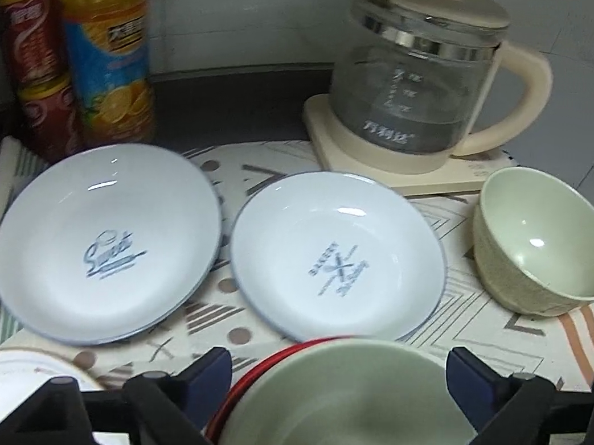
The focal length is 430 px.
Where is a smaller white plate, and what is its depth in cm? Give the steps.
Pixel: (331, 252)
Opposite edges: (231, 257), (443, 253)
Apparent size = sqrt((443 - 231)^2 + (257 - 253)^2) = 212 px
Real size ≈ 18.0 cm
Depth = focal length * real size / apparent size = 430 * 18.0 / 212 = 36.5 cm
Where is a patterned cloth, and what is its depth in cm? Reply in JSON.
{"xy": [565, 350], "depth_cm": 36.3}
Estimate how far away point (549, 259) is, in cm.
41.5
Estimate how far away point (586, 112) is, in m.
0.776
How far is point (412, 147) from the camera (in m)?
0.396
